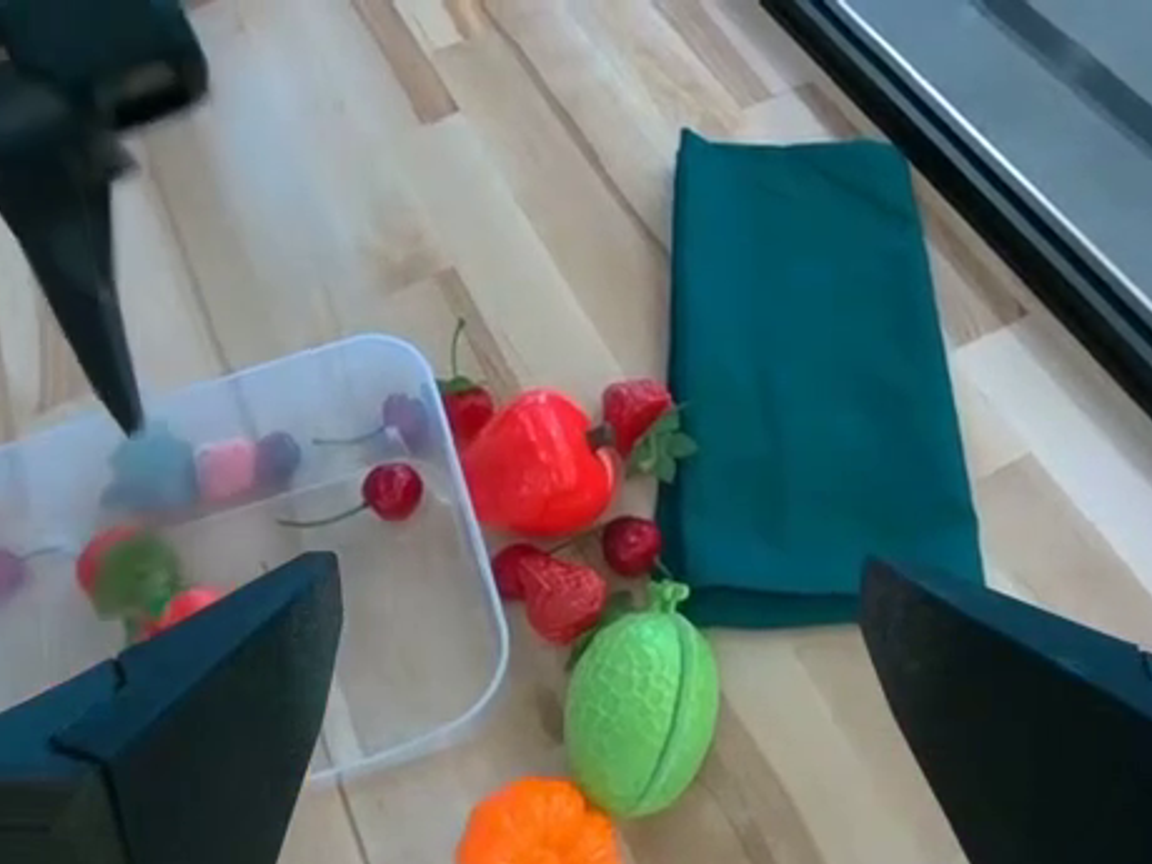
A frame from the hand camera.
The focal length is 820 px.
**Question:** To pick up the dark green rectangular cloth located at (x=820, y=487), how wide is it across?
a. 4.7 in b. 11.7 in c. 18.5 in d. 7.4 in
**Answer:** a. 4.7 in

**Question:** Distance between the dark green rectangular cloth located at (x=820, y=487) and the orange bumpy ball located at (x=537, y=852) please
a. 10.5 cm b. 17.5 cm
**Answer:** b. 17.5 cm

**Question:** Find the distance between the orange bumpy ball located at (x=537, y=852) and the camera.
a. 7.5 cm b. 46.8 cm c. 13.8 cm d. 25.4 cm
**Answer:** d. 25.4 cm

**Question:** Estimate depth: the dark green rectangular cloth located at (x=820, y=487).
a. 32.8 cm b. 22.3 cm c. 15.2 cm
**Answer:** a. 32.8 cm

